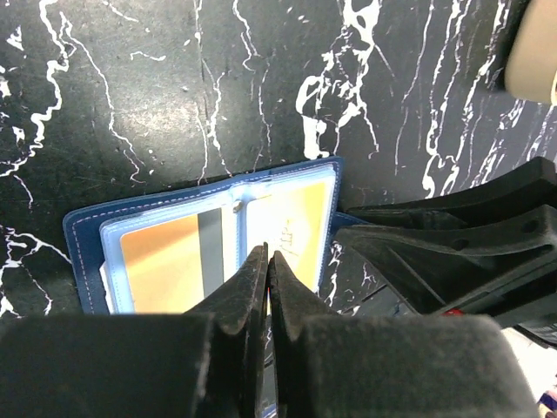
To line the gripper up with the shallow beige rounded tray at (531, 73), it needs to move 21.8 cm right.
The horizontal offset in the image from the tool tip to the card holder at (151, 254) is 5.4 cm left.
